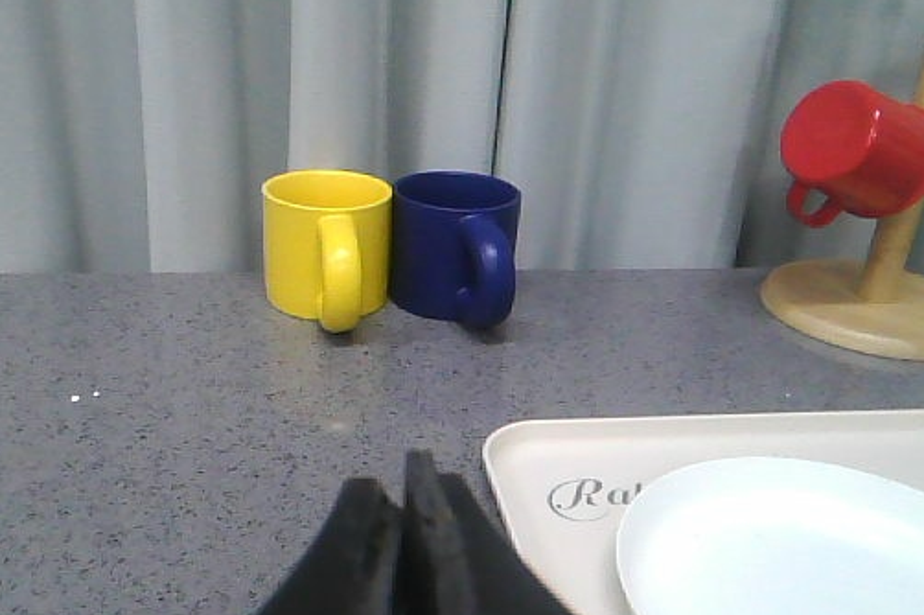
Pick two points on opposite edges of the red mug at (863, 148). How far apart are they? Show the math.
True size ≈ 8.6 cm
Opposite edges: (856, 81), (871, 216)
Size in pixels = √((871 − 856)² + (216 − 81)²) = 136 px
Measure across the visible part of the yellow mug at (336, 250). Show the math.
True size ≈ 8.4 cm
Opposite edges: (264, 250), (387, 250)
Size in pixels = 387 − 264 = 123 px
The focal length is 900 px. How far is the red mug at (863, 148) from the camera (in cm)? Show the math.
Depth = focal length × true size ÷ size in pixels = 900 × 8.6 ÷ 136 = 56.9 cm
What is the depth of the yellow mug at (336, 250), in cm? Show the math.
Depth = focal length × true size ÷ size in pixels = 900 × 8.4 ÷ 123 = 61.5 cm
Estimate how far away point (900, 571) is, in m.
0.40
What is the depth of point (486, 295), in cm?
56.7
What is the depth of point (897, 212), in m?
0.57
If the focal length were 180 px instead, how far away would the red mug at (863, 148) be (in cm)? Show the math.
Depth = focal length × true size ÷ size in pixels = 180 × 8.6 ÷ 136 = 11.4 cm
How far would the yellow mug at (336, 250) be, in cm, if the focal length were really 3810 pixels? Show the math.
Depth = focal length × true size ÷ size in pixels = 3810 × 8.4 ÷ 123 = 260.2 cm
